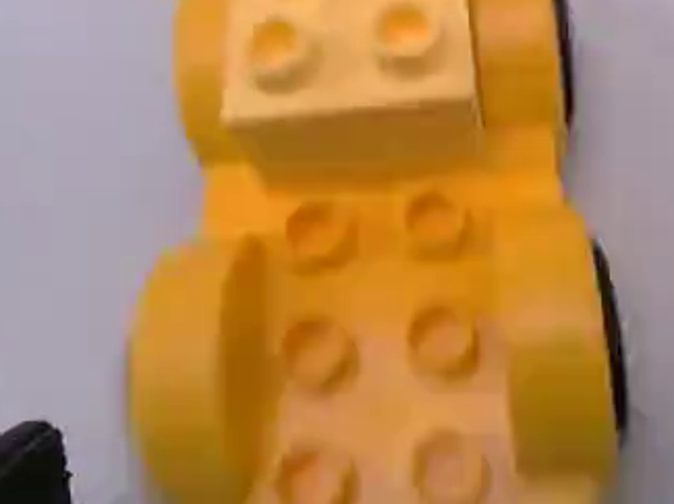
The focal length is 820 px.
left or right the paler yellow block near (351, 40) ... left
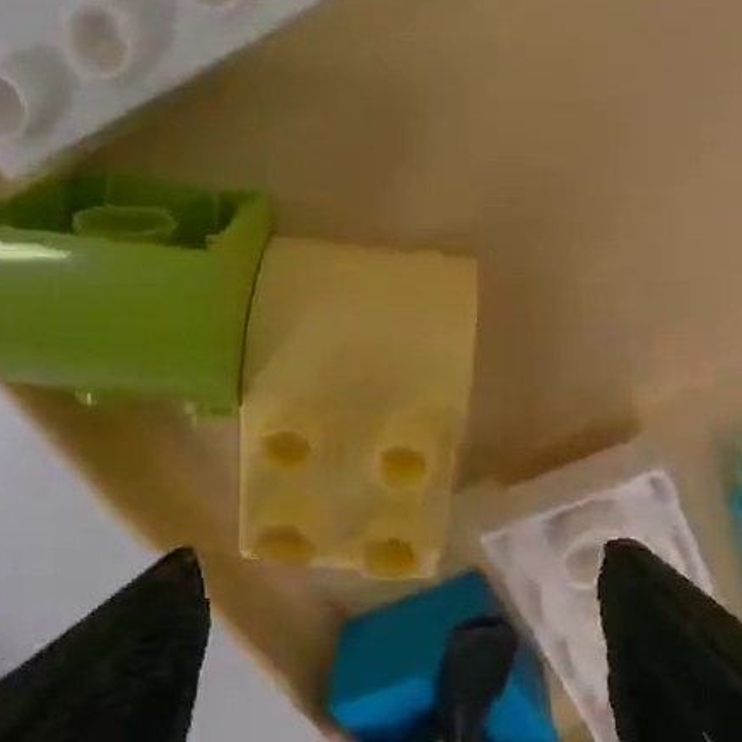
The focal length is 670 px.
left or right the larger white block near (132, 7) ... left
